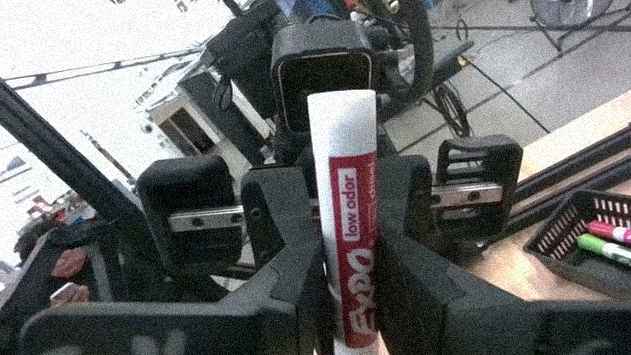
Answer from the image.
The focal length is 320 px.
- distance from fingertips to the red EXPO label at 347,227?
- 0.024 m
